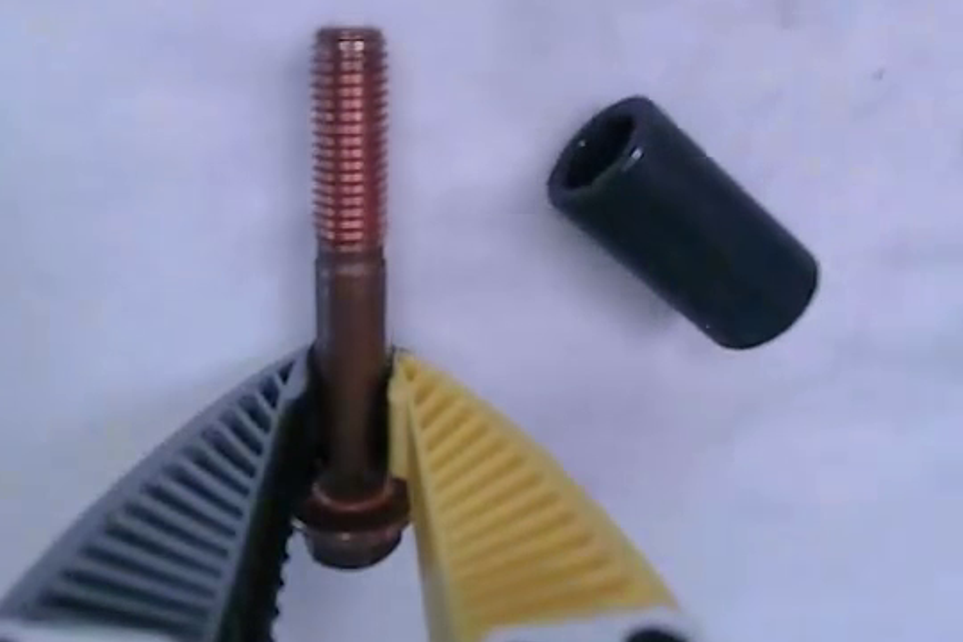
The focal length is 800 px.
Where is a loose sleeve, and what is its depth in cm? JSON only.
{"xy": [682, 225], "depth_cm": 10.9}
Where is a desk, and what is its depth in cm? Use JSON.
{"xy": [38, 82], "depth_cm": 11.0}
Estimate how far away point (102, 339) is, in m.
0.125
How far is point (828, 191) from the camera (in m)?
0.120
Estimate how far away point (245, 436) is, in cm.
10.8
